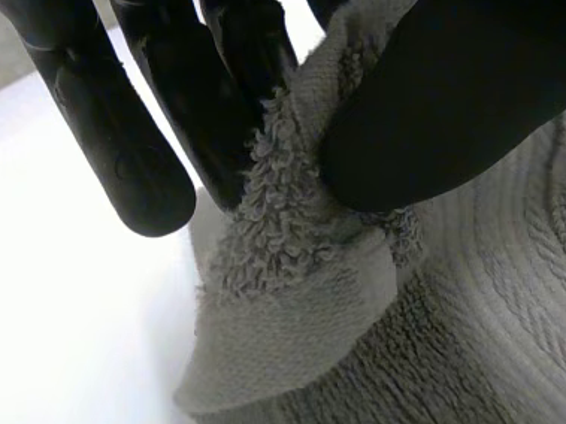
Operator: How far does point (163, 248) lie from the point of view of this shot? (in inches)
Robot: ~11.4 inches
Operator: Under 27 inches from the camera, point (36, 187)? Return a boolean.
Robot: True
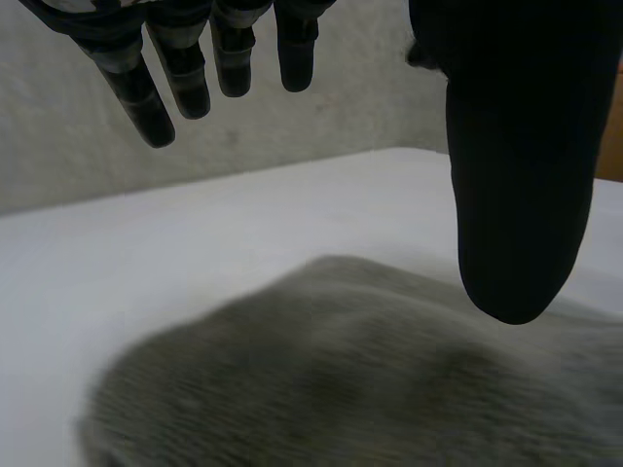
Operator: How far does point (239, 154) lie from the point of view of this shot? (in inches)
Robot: ~29.1 inches
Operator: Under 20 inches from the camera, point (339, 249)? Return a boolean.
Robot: True
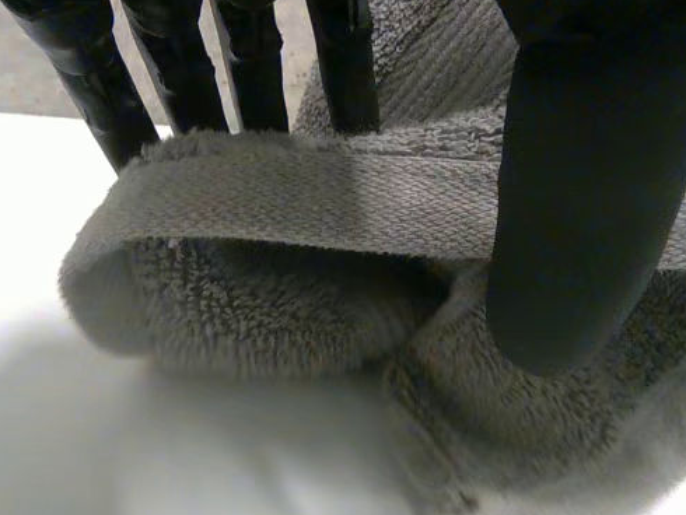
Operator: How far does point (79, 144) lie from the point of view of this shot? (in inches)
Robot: ~17.4 inches
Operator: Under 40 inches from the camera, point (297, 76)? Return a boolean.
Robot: True
